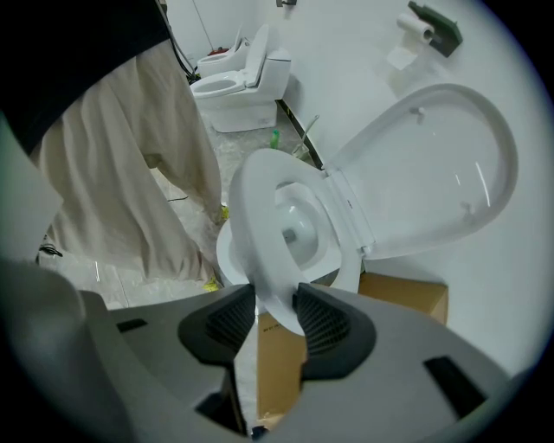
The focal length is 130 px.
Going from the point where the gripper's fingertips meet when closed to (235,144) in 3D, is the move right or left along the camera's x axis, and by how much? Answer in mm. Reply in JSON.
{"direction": "left", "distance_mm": 341}

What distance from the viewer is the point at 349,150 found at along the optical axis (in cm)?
36.0

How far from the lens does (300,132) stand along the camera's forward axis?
40.72 inches

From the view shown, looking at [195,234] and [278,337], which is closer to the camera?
[278,337]

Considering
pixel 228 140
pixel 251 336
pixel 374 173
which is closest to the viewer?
pixel 374 173

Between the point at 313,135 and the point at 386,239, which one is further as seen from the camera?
the point at 313,135

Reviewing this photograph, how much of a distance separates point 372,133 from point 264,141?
36.83 inches

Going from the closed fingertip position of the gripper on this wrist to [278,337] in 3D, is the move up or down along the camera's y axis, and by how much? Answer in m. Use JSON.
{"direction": "down", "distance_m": 0.488}

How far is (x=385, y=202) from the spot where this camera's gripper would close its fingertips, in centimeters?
42.3

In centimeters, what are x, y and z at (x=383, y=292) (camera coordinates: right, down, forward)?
(50.4, 34.4, 46.7)

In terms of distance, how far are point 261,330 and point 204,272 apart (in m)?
0.437

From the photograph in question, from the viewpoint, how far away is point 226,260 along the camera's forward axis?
1.341ft

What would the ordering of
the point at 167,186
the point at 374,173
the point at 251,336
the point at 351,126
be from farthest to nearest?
the point at 167,186
the point at 251,336
the point at 351,126
the point at 374,173

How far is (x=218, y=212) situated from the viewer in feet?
2.189

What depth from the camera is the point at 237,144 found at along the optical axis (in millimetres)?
984

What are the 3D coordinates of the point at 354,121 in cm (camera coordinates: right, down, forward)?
(40.1, -50.3, 51.7)

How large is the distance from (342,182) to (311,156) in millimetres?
701

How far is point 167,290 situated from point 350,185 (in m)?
1.308

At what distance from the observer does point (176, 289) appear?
0.747 m

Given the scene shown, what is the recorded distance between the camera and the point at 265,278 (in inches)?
4.17

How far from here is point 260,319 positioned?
0.694 metres

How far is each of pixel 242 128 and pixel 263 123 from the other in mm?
190

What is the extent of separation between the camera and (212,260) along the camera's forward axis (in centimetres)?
78.6

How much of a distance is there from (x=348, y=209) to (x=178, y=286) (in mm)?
1143

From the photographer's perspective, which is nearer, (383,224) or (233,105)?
(383,224)

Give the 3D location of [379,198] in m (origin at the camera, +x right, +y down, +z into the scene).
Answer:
(0.325, -0.066, 0.346)

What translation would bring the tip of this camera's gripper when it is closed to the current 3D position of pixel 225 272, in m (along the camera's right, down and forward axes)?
(-0.161, 0.124, 0.291)
